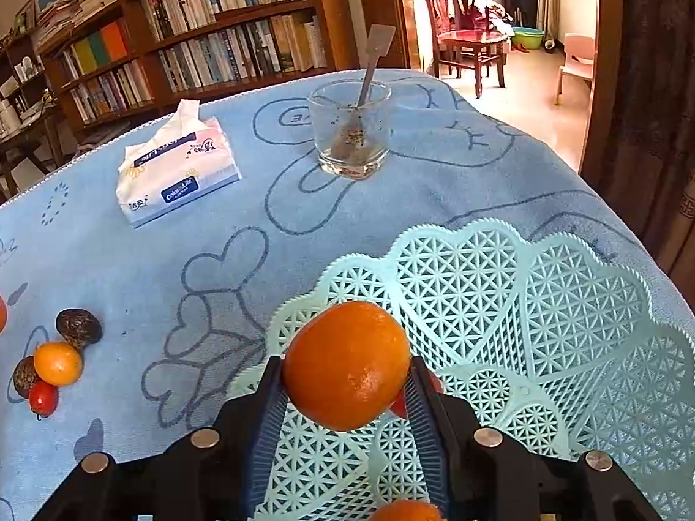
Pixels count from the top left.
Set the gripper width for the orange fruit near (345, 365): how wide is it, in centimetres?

roughly 4.1 cm

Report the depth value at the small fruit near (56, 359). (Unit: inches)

It's roughly 8.6 in from the lens.

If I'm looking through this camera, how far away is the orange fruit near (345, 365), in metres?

About 0.107 m.

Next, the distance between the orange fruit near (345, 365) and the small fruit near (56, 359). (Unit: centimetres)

24.5 cm or so.

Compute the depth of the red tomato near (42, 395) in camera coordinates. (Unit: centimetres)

I'd say 20.8 cm.

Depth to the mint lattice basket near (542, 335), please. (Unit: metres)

It's roughly 0.180 m from the lens.

